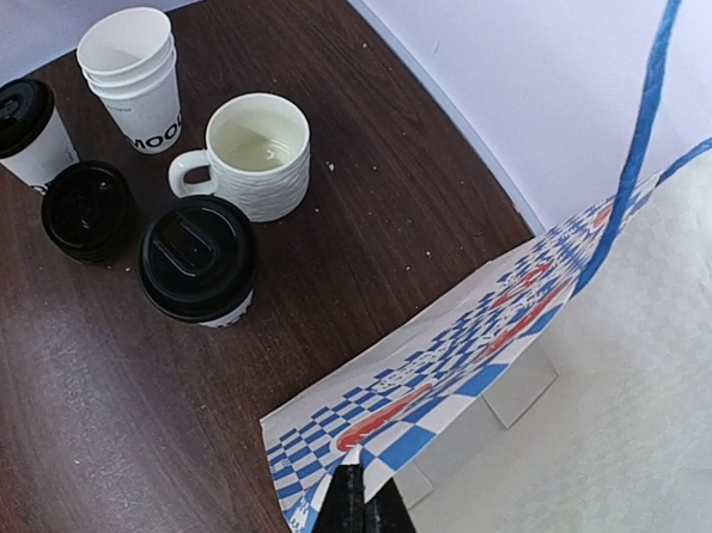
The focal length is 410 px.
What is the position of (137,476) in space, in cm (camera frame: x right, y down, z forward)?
(-19.9, 19.0, 29.7)

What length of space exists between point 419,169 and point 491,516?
38.2cm

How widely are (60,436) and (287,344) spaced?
24.7cm

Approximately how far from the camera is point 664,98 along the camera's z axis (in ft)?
0.864

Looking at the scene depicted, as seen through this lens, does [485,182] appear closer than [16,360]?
No

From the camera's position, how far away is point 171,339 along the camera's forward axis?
1.129ft

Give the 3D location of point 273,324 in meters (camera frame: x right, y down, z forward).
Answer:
(-0.076, 0.053, 0.367)

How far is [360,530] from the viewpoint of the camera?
66 mm

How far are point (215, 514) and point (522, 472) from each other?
0.298 m

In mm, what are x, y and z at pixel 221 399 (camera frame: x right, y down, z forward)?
(-120, 119, 336)

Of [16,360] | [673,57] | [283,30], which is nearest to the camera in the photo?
[673,57]

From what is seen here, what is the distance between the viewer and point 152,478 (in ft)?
0.983

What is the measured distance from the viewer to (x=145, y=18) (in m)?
0.289

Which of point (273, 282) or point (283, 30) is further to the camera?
point (283, 30)

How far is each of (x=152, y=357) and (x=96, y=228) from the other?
0.426ft

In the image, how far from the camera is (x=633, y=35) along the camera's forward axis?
0.258 metres

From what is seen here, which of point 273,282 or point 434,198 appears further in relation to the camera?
point 434,198

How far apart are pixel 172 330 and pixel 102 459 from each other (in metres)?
0.145

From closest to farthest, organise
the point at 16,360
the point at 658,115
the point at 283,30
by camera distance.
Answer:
the point at 658,115
the point at 16,360
the point at 283,30

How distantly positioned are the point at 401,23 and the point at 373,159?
24.4 centimetres

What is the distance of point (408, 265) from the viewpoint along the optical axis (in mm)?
410

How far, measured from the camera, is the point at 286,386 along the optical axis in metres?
0.351

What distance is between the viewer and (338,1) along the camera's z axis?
0.531 meters
